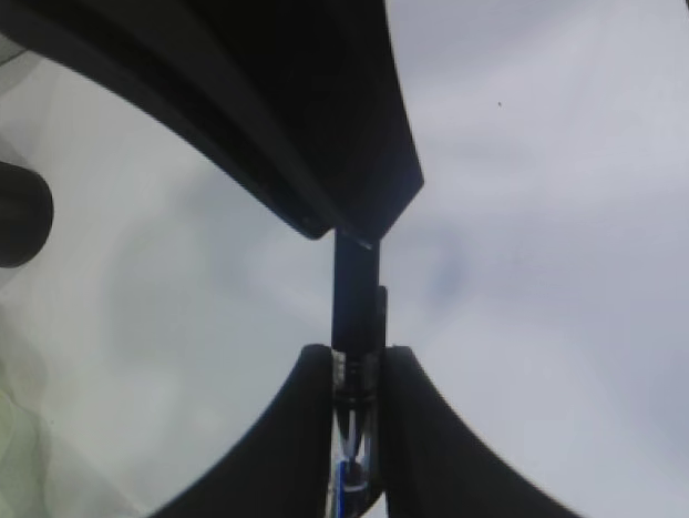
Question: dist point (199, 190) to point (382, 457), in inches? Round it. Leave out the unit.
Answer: 12

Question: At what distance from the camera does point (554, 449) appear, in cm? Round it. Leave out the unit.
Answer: 28

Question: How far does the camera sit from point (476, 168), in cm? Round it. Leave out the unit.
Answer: 31

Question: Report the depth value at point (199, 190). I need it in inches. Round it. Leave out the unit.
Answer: 15

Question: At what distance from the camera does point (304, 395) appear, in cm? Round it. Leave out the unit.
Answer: 10

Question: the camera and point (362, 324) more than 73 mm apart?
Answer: Yes

